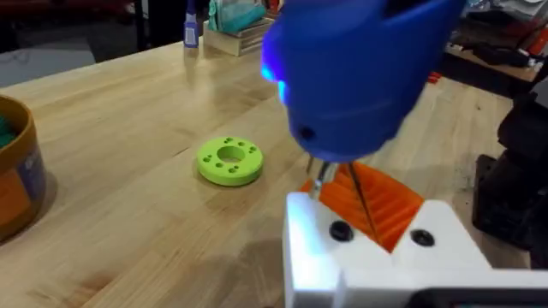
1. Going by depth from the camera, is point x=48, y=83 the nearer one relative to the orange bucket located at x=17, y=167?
no
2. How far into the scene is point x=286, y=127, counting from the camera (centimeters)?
The depth is 53.6 cm.
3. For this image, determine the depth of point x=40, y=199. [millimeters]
I'd estimate 317 mm.
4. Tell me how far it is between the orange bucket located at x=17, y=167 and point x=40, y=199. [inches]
It comes to 2.3 in.
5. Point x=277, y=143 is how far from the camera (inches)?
Maybe 19.5 in.
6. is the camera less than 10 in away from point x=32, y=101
no
